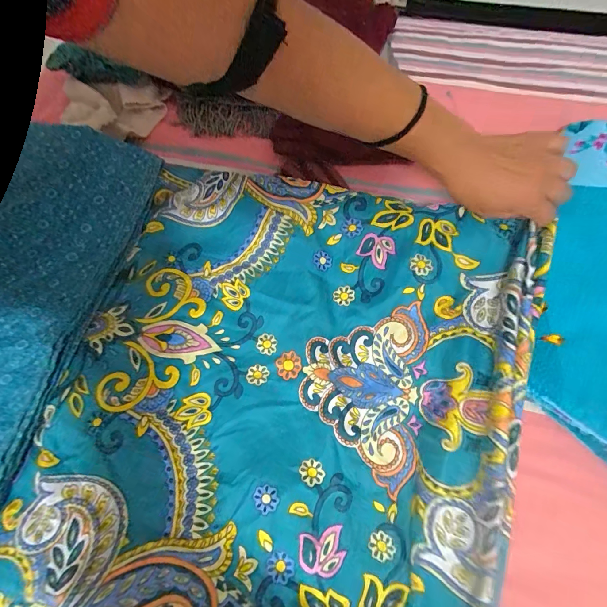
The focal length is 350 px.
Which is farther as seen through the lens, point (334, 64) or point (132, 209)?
point (132, 209)

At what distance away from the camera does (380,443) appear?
369 mm

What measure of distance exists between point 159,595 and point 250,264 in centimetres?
34.4

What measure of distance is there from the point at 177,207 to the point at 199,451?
31.3 cm

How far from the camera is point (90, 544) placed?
13.18 inches

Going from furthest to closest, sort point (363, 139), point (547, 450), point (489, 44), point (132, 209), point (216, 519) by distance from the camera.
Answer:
point (489, 44) → point (132, 209) → point (547, 450) → point (216, 519) → point (363, 139)

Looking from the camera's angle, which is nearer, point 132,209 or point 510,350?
point 510,350

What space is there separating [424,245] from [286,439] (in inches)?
10.45

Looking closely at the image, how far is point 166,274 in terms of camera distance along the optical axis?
0.462m

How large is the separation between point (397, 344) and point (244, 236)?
0.235m

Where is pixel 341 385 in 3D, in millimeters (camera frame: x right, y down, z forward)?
(42, 89, 385)

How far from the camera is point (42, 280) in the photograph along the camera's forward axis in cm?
45.5

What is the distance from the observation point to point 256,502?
1.138 ft

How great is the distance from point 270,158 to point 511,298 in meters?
0.391

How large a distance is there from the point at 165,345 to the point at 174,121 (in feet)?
1.304

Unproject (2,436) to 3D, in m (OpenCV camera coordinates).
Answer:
(-0.327, 0.144, 0.384)

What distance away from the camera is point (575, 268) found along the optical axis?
422mm

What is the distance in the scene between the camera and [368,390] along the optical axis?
0.391m

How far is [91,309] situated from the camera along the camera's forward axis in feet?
1.462

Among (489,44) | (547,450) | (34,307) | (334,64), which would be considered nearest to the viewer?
(334,64)

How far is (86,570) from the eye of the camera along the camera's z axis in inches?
12.77

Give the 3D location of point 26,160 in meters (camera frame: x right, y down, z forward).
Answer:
(-0.370, -0.191, 0.473)

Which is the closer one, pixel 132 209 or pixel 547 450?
pixel 547 450
